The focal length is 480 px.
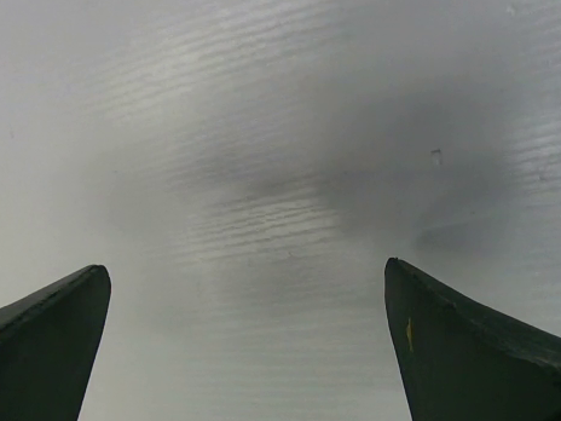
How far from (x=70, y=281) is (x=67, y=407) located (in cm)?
3.1

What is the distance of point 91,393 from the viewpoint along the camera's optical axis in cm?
24.0

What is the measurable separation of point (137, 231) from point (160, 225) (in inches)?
0.46

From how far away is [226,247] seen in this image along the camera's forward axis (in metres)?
0.18

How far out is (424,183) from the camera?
0.15 meters

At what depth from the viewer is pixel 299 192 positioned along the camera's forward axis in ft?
0.54

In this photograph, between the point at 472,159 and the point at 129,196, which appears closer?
the point at 472,159

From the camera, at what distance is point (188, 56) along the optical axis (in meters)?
0.16

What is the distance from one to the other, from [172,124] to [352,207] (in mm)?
70

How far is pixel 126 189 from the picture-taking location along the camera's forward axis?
0.18 meters

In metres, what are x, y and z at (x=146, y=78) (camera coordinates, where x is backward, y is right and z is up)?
(-0.164, -0.046, 0.046)

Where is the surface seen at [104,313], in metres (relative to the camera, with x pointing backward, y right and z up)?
(-0.143, -0.054, -0.031)

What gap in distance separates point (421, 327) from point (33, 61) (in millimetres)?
162

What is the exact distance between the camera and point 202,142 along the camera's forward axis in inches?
6.61

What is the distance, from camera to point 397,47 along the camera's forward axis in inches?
5.50

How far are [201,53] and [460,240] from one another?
10.4 centimetres

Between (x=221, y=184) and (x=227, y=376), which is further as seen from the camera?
(x=227, y=376)

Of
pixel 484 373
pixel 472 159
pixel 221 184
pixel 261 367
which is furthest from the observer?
pixel 261 367

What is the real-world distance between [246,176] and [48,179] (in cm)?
8.8

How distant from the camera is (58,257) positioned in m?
0.21

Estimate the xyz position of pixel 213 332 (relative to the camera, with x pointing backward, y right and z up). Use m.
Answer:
(-0.201, -0.028, -0.051)

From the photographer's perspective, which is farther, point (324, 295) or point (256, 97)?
point (324, 295)

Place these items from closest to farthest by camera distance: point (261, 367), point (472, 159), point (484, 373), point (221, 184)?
point (484, 373), point (472, 159), point (221, 184), point (261, 367)
